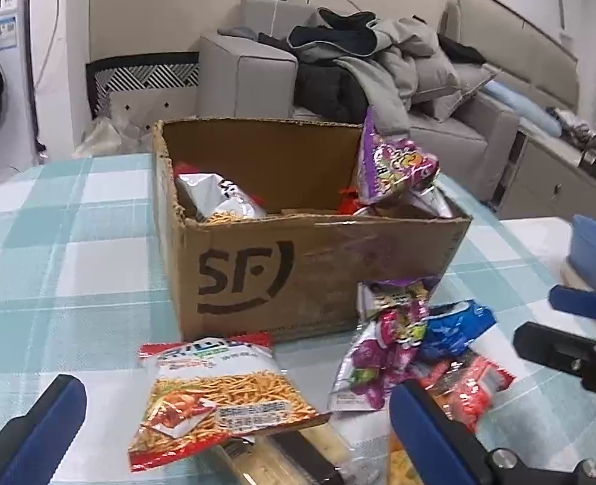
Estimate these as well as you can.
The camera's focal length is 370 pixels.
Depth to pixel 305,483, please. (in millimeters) The camera is 166 mm from pixel 305,483.
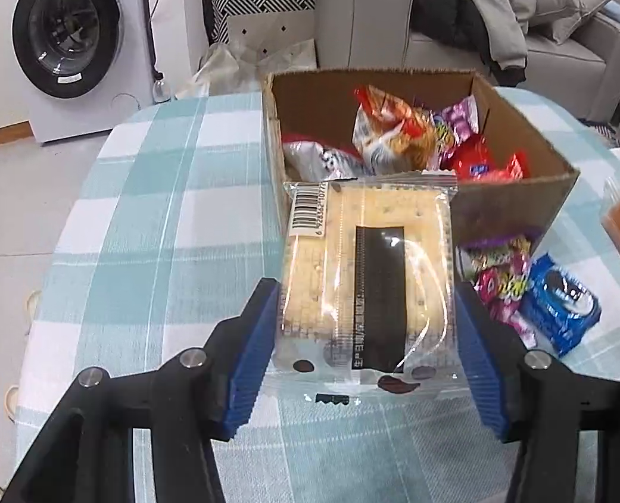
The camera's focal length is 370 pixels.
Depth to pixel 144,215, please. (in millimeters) The camera is 336 mm from pixel 144,215.
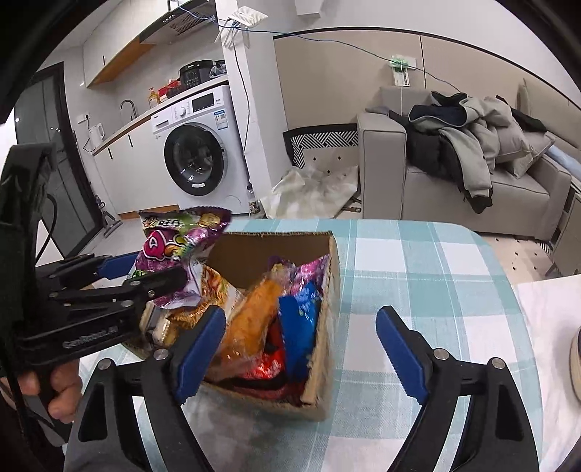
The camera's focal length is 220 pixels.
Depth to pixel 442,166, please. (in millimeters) The camera is 770 mm from pixel 442,166.
